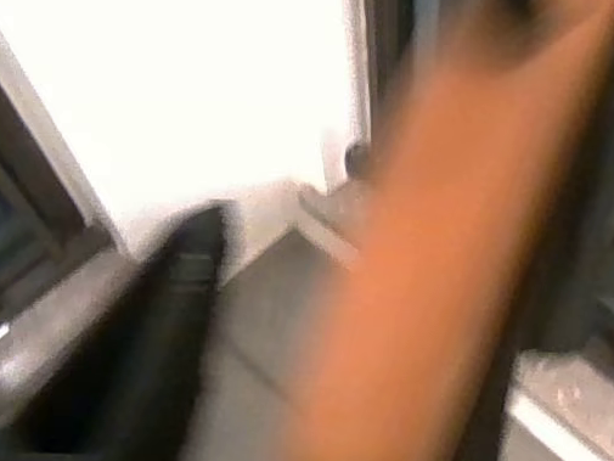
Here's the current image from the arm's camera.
the spot at pixel (103, 136)-to-spot at pixel (272, 209) depth gap (inches)	16.2
the spot at pixel (416, 15) or the spot at pixel (314, 224) in front	spot at pixel (416, 15)
line length the spot at pixel (12, 37) to the spot at pixel (264, 404) (inches)	34.2
